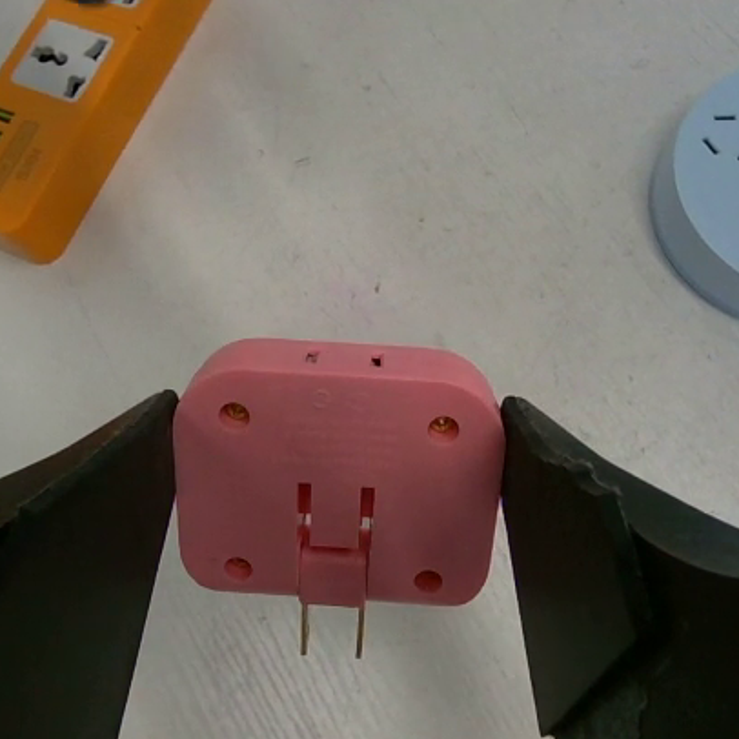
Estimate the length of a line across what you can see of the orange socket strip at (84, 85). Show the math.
Real size ≈ 5.7 cm
Edge pixels: (18, 43), (137, 120)
Size in the image = √((137 − 18)² + (120 − 43)²) = 142 px
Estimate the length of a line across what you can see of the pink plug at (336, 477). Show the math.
Real size ≈ 5.6 cm
Edge pixels: (330, 605), (344, 345)
Size in the image = √((344 − 330)² + (605 − 345)²) = 260 px
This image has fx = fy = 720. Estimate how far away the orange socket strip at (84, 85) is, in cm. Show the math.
Distance = focal length × real size ÷ size in the image = 720 × 5.7 ÷ 142 = 28.9 cm
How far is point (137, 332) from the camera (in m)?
0.29
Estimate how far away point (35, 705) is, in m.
0.08
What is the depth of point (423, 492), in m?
0.14
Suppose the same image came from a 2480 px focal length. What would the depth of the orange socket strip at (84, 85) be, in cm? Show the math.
Distance = focal length × real size ÷ size in the image = 2480 × 5.7 ÷ 142 = 99.5 cm
